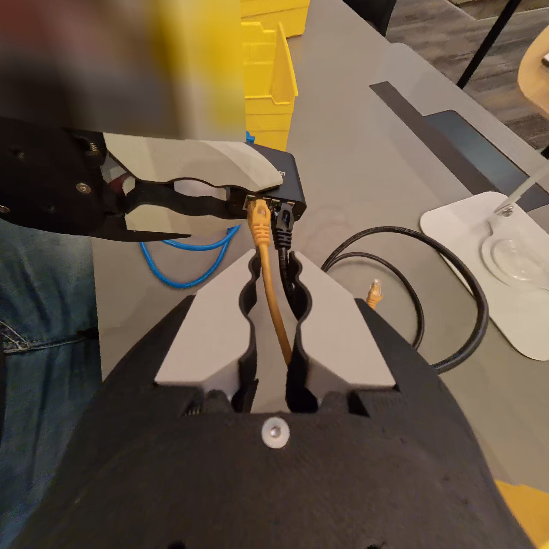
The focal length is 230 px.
Camera-to-small black switch at x=292, y=178 range?
a. 0.159m
b. 0.247m
=> a.
the depth at the spot at x=518, y=297?
a. 0.165m
b. 0.296m
=> b.
What is the direct line distance between the grey table at x=341, y=154 and the small black switch at x=292, y=178?
a. 0.309m
b. 0.151m
=> a.
What's the camera's distance to the grey table at x=341, y=154?
a. 0.409m
b. 0.199m
=> a.
